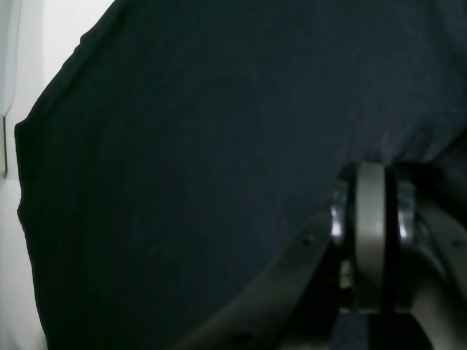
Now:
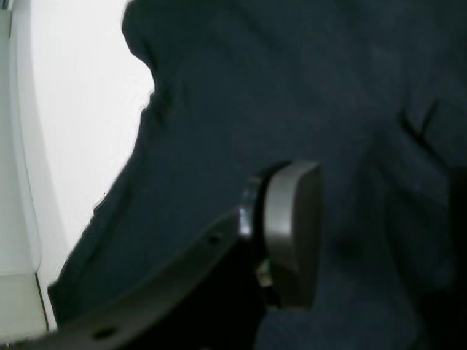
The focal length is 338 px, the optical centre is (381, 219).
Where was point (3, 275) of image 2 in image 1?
out of view
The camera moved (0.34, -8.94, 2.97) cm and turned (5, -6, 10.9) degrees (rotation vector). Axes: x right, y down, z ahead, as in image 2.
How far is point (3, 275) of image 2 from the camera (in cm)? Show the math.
Same point in image 1: out of view, so can't triangulate
Estimated depth: about 50.2 cm
